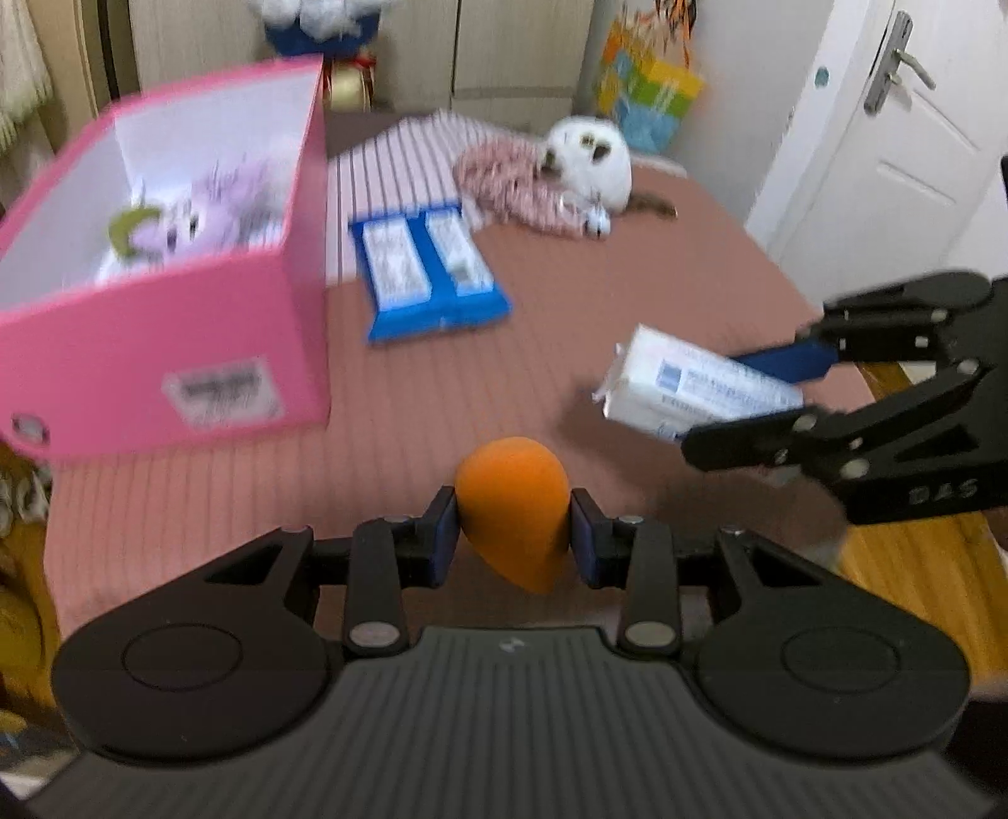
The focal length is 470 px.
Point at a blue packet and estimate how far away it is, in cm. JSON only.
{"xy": [428, 277], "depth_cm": 26.6}
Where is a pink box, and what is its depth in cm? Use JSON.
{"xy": [208, 348], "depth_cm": 15.4}
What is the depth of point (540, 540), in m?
0.141
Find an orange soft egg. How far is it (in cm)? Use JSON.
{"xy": [512, 490], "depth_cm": 14.1}
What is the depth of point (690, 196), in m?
0.450
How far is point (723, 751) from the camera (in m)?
0.037
